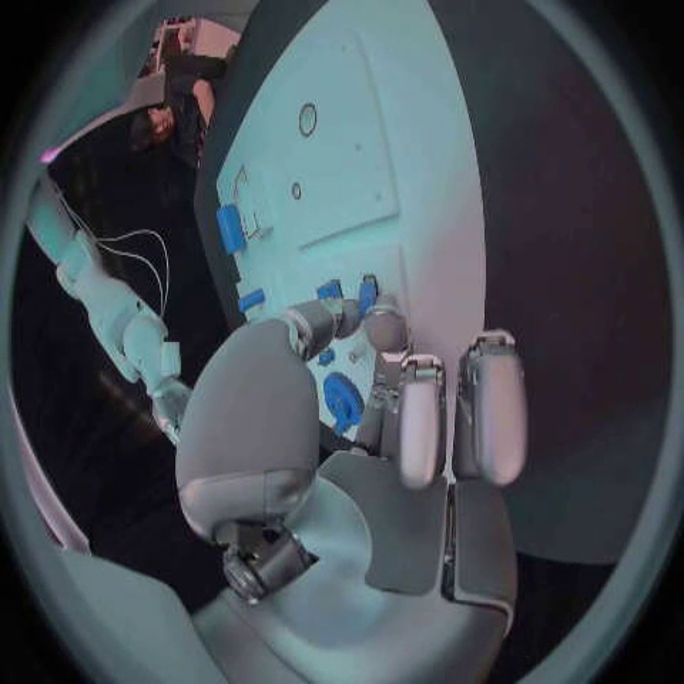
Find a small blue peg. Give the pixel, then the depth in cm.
(369, 292), 13.3cm
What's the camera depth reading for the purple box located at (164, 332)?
not in frame
